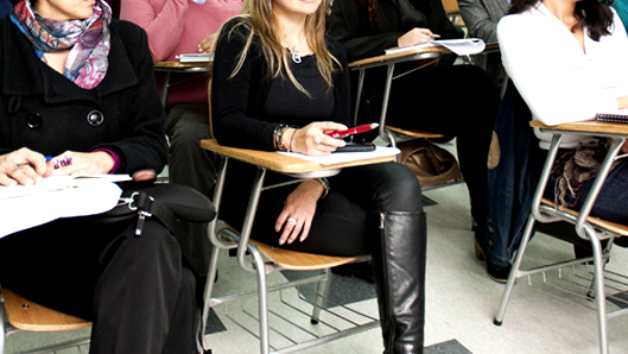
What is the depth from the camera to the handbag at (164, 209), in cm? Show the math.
Edge pixels: (108, 215), (207, 198)
Real span across the view ≈ 18.6 cm
Span in pixels = √((207 - 108)² + (215 - 198)²) = 100 px
Focal length ≈ 690 px
Distance from the camera = focal length × real span / span in pixels = 690 × 18.6 / 100 = 128.3 cm
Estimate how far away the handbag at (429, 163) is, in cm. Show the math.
Edge pixels: (398, 162), (457, 162)
Real span across the view ≈ 23.2 cm
Span in pixels = 457 - 398 = 59 px
Distance from the camera = focal length × real span / span in pixels = 690 × 23.2 / 59 = 271.3 cm
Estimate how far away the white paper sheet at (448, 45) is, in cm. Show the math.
Edge pixels: (385, 51), (485, 46)
Real span across the view ≈ 33.6 cm
Span in pixels = √((485 - 385)² + (51 - 46)²) = 100 px
Distance from the camera = focal length × real span / span in pixels = 690 × 33.6 / 100 = 231.8 cm
